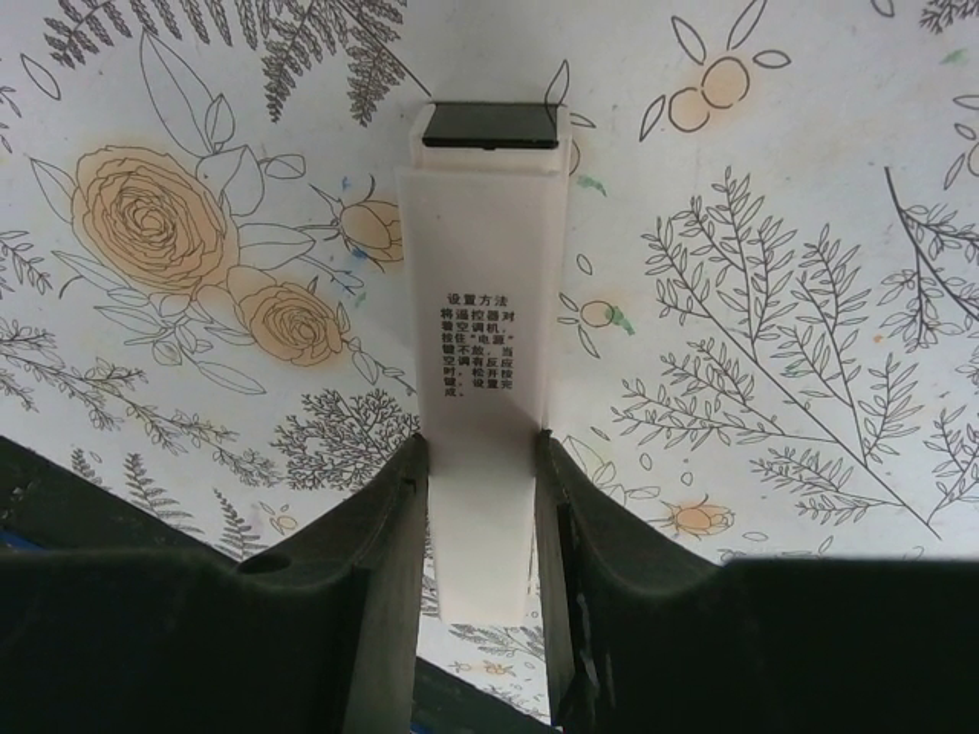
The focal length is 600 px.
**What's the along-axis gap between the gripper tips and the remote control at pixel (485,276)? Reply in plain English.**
0.9cm ahead.

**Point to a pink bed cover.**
I can't spot any pink bed cover.

